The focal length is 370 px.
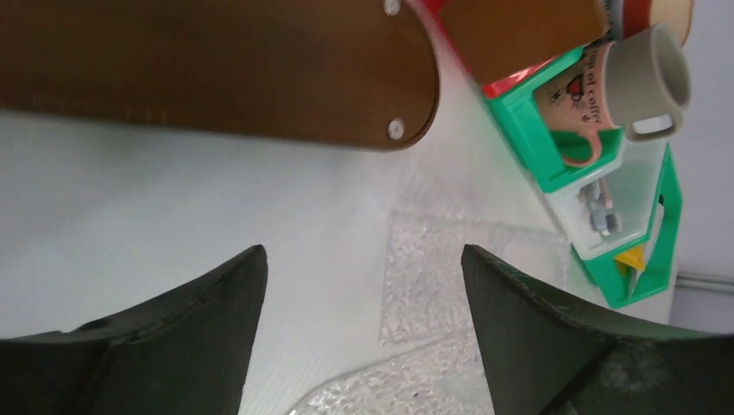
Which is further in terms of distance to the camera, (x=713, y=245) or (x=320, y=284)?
(x=713, y=245)

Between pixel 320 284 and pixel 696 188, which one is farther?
pixel 696 188

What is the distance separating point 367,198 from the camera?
0.799 ft

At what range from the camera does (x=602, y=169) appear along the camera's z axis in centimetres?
33.6

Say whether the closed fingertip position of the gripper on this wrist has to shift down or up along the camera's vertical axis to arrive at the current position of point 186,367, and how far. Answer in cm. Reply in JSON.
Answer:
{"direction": "down", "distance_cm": 1.8}

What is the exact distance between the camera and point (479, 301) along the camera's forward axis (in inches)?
5.06

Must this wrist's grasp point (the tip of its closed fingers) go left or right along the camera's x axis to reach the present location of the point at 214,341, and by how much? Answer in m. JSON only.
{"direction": "left", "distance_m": 0.039}

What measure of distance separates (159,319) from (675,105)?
0.34 m

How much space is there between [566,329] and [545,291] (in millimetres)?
24

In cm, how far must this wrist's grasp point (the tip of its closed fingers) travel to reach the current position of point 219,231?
8.0

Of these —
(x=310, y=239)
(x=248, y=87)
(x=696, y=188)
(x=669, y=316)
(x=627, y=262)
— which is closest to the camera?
(x=248, y=87)

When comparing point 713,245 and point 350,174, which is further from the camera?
point 713,245

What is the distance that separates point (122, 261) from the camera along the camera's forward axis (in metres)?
0.16

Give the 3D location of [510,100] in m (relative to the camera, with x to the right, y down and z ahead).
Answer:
(0.112, -0.086, 0.294)

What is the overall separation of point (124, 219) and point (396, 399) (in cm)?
20.9

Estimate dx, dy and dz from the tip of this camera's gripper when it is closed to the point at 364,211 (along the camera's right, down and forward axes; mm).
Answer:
(-1, -16, 93)

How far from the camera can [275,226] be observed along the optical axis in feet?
0.67

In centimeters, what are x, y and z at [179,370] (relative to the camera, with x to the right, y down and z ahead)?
(-4.1, 3.5, 8.1)

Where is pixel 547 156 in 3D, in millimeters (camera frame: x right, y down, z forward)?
(159, -47, 329)

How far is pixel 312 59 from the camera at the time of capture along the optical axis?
187 mm

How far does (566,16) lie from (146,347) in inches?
9.64

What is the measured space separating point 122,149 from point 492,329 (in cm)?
16.2

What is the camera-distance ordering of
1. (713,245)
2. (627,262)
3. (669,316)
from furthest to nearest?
(669,316)
(713,245)
(627,262)

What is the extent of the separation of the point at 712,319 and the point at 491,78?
0.89m

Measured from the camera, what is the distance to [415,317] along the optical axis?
27.4 centimetres

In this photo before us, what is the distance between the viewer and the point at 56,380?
0.05m

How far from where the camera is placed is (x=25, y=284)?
13.9 cm
